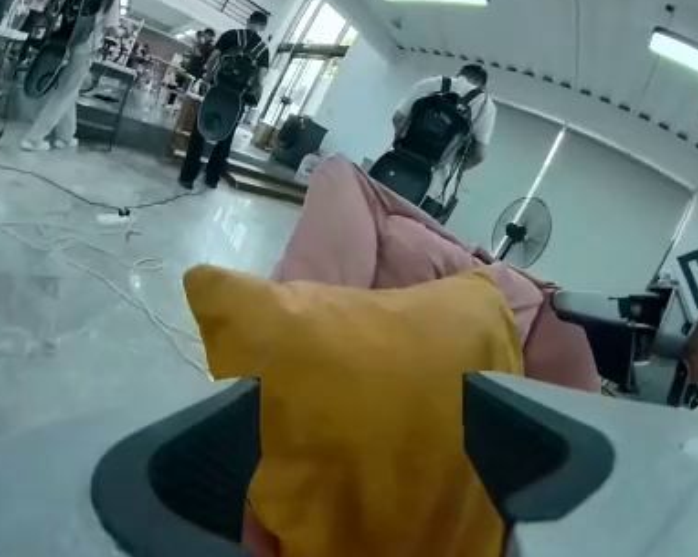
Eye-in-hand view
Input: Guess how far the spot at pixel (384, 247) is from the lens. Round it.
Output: 0.4 meters
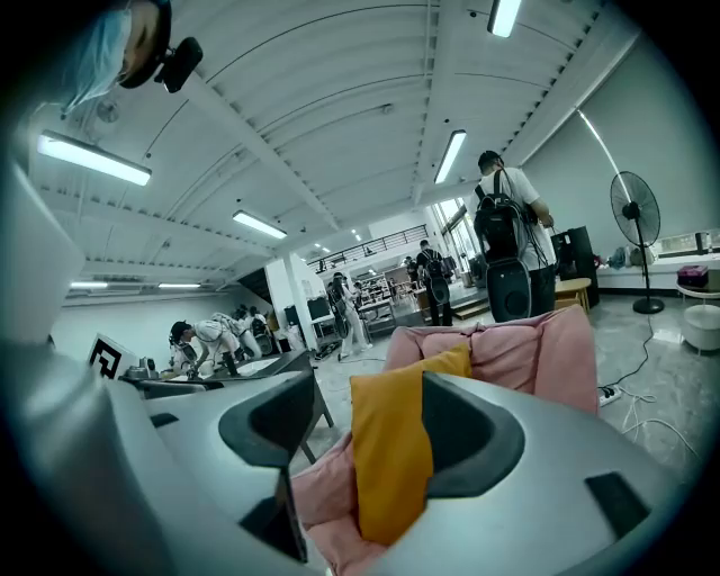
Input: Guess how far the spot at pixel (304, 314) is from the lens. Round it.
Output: 4.0 meters
